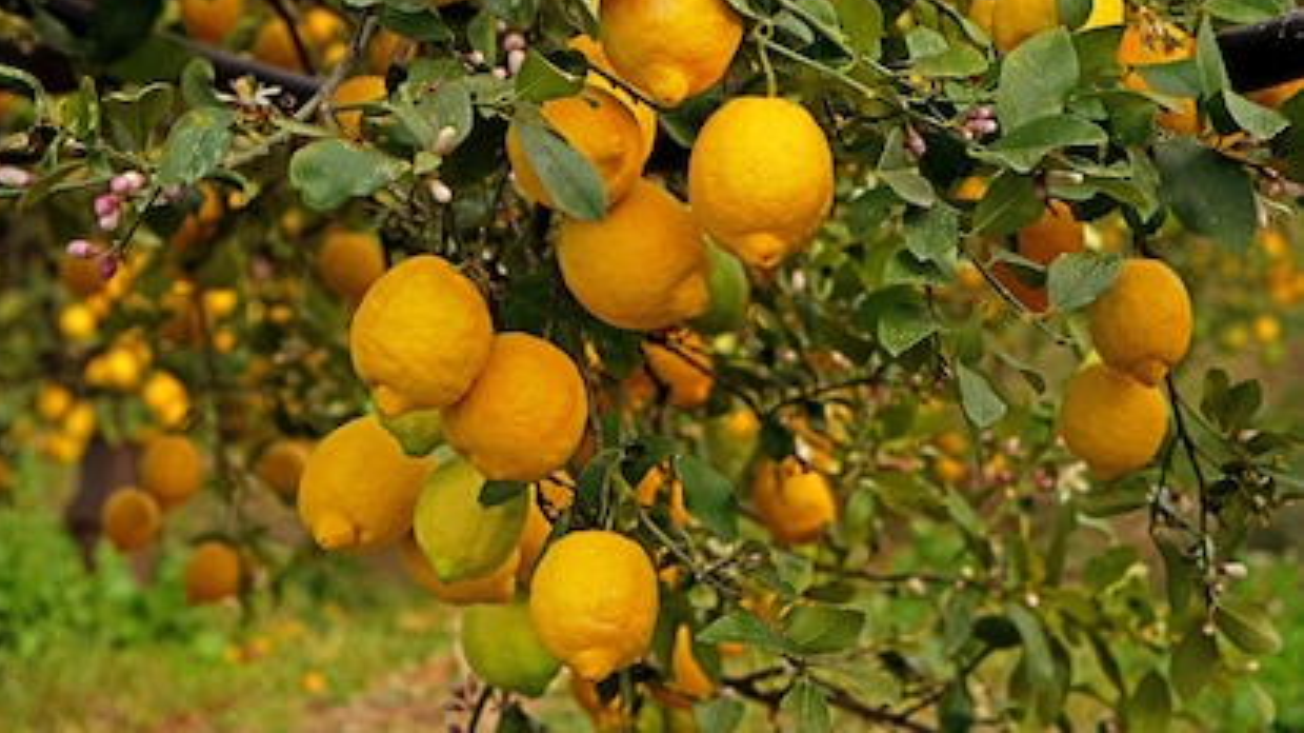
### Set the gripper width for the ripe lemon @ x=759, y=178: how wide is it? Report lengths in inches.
around 2.4 in

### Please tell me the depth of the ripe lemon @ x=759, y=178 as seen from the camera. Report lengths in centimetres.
around 134.2 cm

